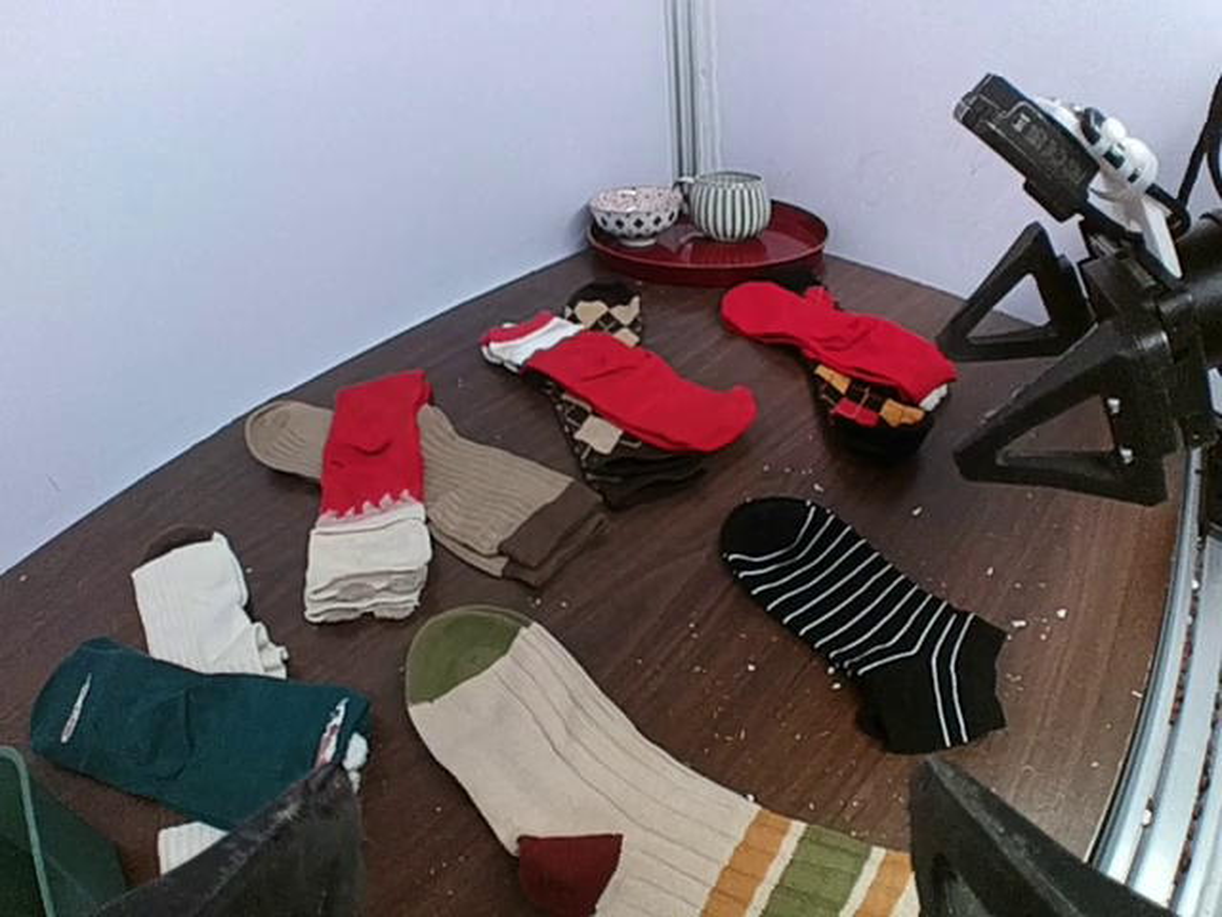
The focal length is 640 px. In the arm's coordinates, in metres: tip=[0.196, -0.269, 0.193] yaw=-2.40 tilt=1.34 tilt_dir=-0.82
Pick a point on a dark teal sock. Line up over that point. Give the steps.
Dark teal sock: pixel (210, 746)
Where the gripper would land: below the image
Offset right in the image ≈ -0.230 m
Offset up in the image ≈ 0.079 m
Image right, in the arm's axes = (cos(yaw), sin(yaw)) = (cos(-2.40), sin(-2.40)) = (-0.737, -0.675)
Image up, in the arm's axes = (-sin(yaw), cos(yaw)) = (0.675, -0.737)
Move = offset right × image right + offset up × image up = -0.230 × (-0.737, -0.675) + 0.079 × (0.675, -0.737) = (0.223, 0.097) m
Goal = tip + move = (0.196, -0.269) + (0.223, 0.097) = (0.419, -0.172) m
Distance to move = √(0.223² + 0.097²) = 0.243 m
Lined up before moving (within 0.02 m)? 0.243 ≥ 0.02, so no
